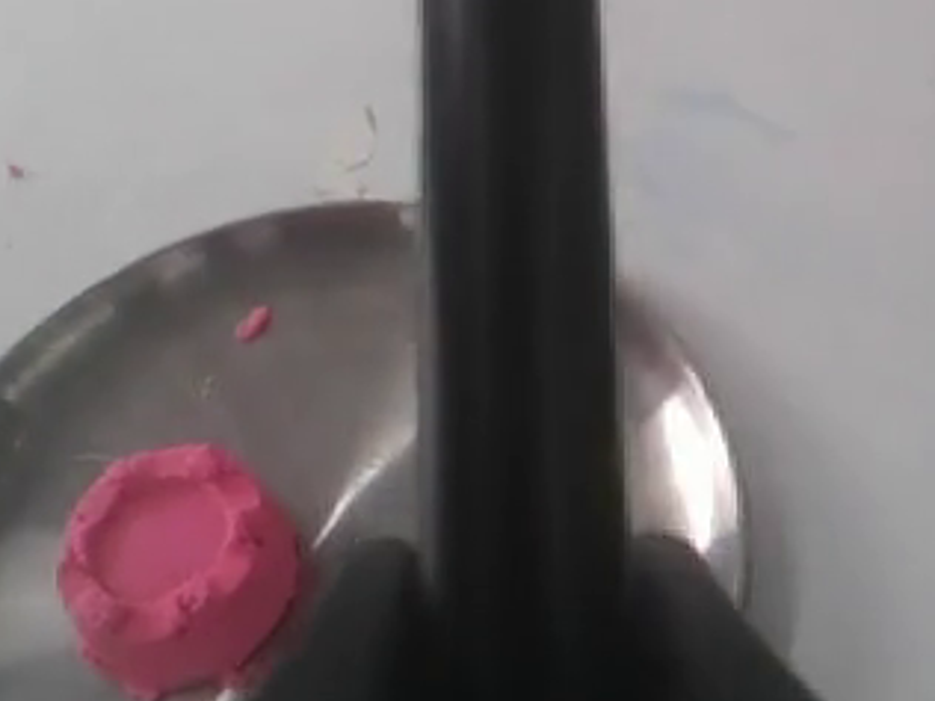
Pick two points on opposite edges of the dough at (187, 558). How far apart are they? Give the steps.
Physical size ~ 6.6 cm
Edge pixels: (88, 658), (261, 485)
Size in pixels = sqrt((261 - 88)**2 + (658 - 485)**2) = 245 px
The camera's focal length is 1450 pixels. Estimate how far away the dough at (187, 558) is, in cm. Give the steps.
Depth = focal length * physical size / size in pixels = 1450 * 6.6 / 245 = 39.1 cm
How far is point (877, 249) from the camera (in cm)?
47.4
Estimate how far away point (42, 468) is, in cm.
45.5
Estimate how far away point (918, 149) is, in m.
0.499
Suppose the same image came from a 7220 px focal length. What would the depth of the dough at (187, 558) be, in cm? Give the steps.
Depth = focal length * physical size / size in pixels = 7220 * 6.6 / 245 = 194.5 cm
